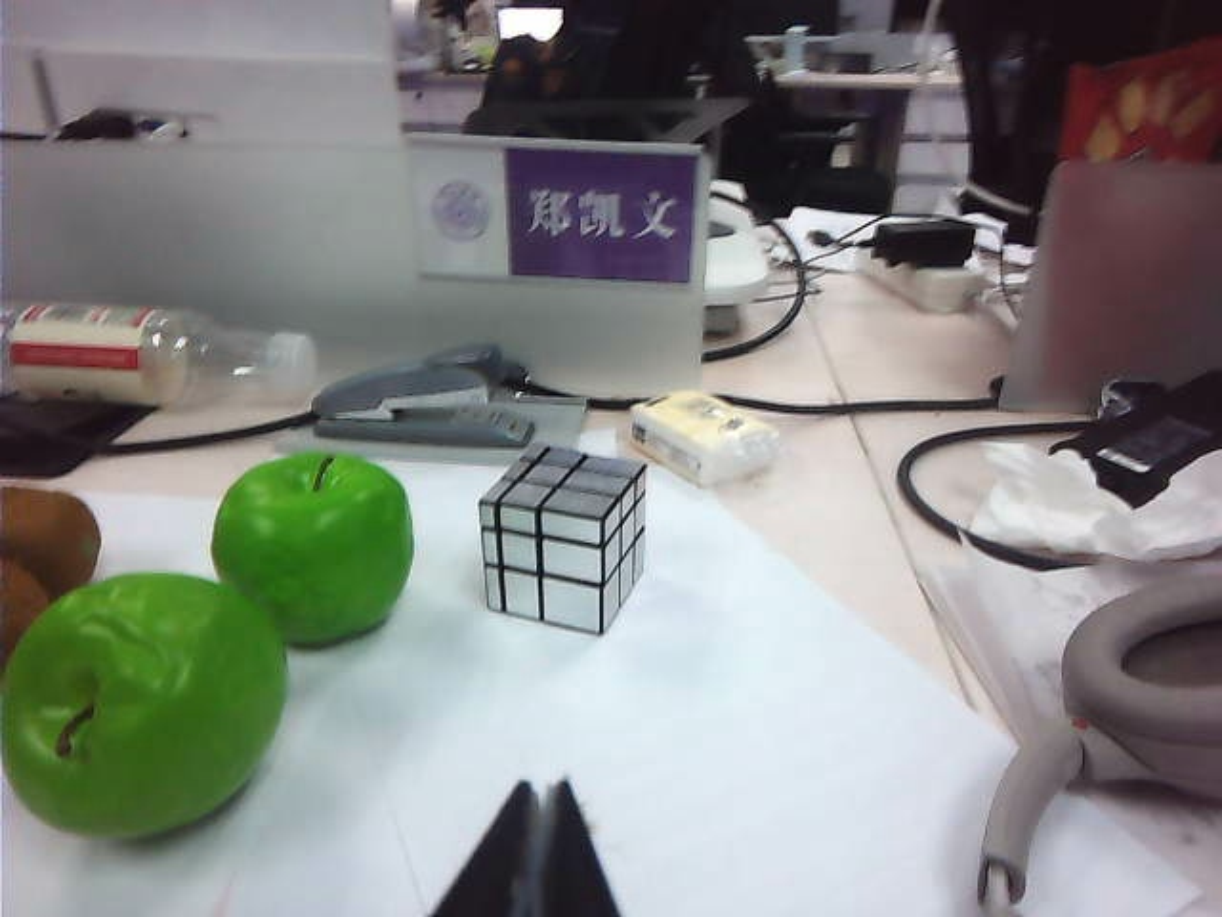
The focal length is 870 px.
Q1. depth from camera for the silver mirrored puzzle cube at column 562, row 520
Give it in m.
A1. about 0.355 m

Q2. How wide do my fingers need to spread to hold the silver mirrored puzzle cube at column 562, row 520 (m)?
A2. about 0.075 m

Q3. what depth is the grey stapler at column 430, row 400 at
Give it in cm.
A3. about 52.9 cm

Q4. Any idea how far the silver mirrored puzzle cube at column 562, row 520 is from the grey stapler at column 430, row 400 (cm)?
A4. about 20.6 cm

